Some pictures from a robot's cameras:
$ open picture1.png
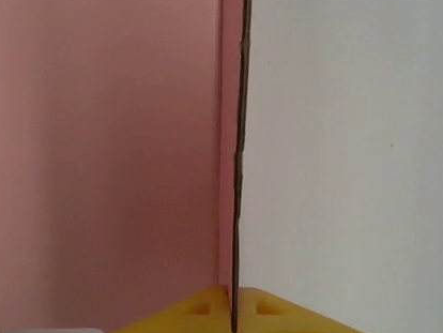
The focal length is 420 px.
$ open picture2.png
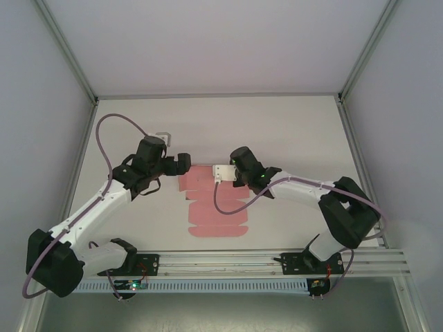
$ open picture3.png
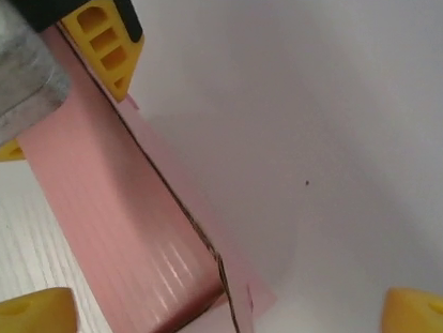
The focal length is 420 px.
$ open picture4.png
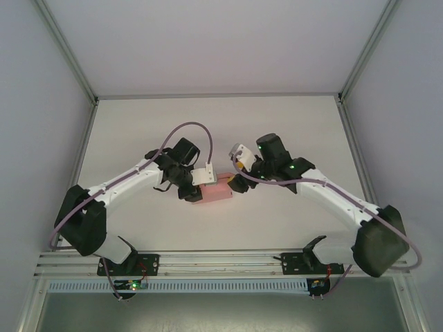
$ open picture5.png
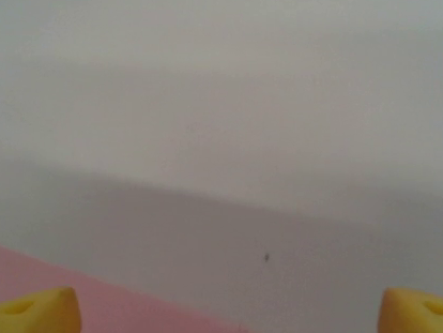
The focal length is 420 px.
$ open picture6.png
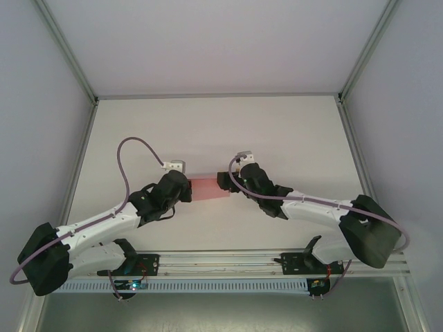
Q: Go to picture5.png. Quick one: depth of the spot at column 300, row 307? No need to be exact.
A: 196 mm.
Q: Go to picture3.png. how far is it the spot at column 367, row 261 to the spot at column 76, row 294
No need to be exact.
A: 171 mm.
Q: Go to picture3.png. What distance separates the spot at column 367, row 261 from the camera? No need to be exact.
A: 240 mm.
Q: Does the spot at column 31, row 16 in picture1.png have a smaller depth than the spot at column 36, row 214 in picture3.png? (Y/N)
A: Y.
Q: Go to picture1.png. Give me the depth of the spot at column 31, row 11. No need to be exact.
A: 131 mm.
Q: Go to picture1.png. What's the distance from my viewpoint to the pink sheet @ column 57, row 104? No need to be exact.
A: 141 mm.
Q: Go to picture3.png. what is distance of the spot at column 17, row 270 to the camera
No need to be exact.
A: 262 mm.
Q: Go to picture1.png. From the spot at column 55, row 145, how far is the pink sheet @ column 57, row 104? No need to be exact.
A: 14 mm.
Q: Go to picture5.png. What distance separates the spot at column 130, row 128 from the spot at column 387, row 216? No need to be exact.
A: 182 mm.
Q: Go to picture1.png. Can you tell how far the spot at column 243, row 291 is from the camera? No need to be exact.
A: 89 mm.
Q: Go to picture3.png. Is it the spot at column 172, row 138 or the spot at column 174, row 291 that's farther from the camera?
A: The spot at column 172, row 138.
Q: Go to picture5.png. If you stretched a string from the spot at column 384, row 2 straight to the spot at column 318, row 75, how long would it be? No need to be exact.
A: 66 mm.
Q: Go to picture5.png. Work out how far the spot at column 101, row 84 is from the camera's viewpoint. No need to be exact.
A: 335 mm.
